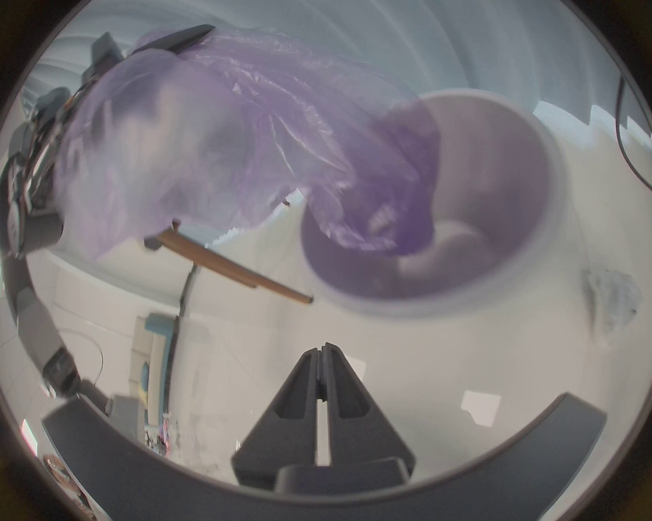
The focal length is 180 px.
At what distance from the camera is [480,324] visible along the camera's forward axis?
0.656 ft

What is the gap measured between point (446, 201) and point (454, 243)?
0.075m

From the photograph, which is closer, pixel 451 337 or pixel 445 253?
pixel 451 337

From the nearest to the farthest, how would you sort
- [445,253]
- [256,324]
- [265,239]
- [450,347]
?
[450,347]
[445,253]
[256,324]
[265,239]

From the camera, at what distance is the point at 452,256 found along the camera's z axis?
0.870ft

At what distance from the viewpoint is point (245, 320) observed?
710mm

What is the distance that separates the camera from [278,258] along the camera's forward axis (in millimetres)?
678

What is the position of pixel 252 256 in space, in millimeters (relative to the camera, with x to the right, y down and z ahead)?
(-383, -25, 875)

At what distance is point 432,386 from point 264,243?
83.5 cm

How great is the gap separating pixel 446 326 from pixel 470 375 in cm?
8.6

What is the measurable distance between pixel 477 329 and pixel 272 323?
0.556 meters

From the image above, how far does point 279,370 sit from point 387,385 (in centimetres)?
33.0

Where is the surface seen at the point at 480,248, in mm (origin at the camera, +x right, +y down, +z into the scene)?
(253, -22, 229)

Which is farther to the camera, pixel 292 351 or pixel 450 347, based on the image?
pixel 292 351

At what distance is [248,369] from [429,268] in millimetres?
677

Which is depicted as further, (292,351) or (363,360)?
(292,351)

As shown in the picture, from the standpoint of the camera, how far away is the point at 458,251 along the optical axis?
0.259 m

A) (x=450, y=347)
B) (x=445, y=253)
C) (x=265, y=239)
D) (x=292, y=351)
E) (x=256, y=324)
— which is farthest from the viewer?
(x=265, y=239)

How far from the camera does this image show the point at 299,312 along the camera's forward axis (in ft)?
1.597

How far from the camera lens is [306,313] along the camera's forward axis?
1.530ft

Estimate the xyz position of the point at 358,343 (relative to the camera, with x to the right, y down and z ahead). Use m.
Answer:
(0.066, 0.166, 0.333)

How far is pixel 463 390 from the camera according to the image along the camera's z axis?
0.581ft

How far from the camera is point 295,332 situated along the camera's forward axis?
47.0 cm
